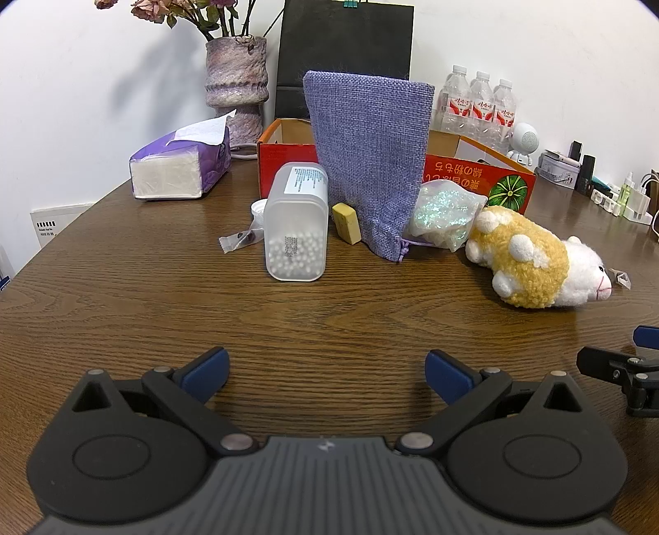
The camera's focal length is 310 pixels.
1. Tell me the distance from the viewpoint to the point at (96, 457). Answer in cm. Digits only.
4.1
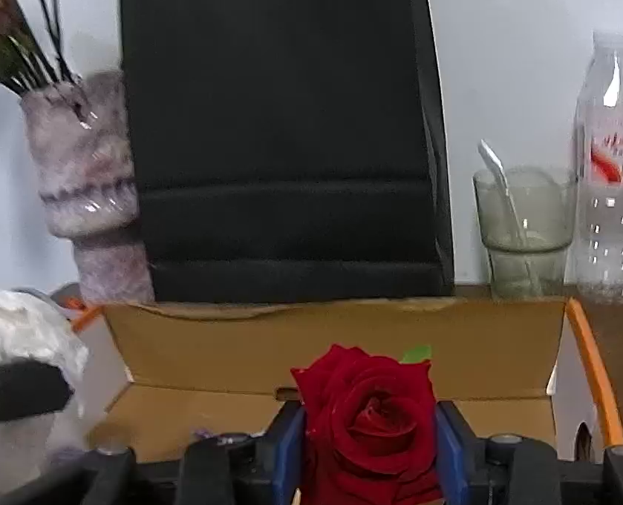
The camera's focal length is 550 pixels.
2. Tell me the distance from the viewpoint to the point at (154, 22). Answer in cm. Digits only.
40.6
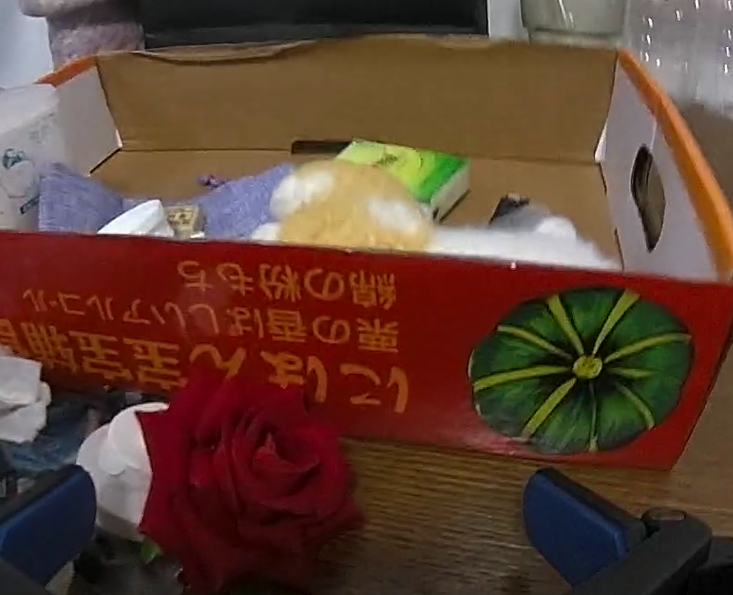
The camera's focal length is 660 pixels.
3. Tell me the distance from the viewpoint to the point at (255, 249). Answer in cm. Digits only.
16.0
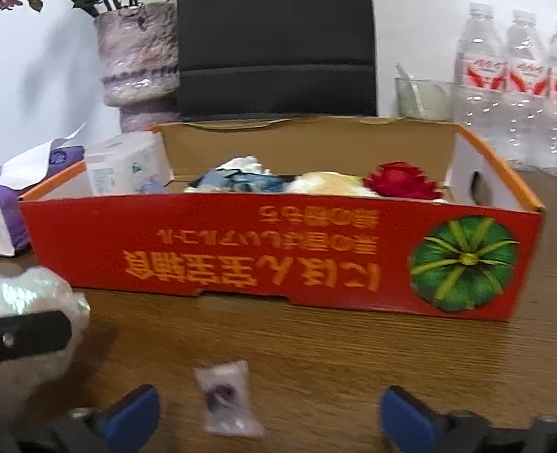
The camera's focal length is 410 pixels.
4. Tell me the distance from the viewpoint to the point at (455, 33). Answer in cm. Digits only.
48.7
